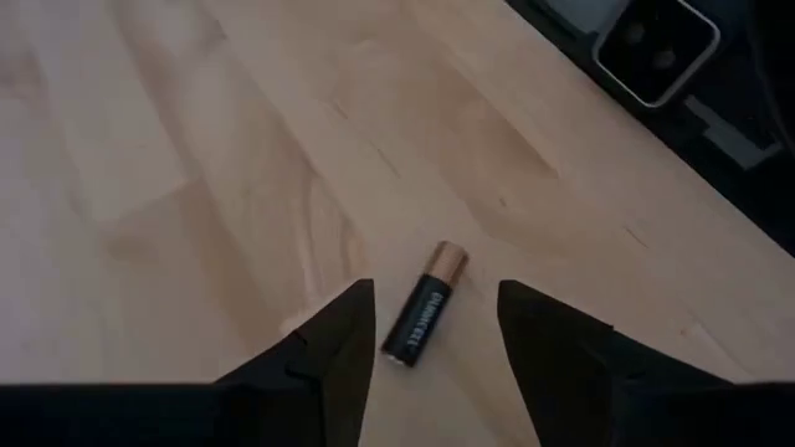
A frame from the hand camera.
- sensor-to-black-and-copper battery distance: 5.9 inches.
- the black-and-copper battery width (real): 0.5 inches.
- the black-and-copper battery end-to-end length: 2.0 inches.
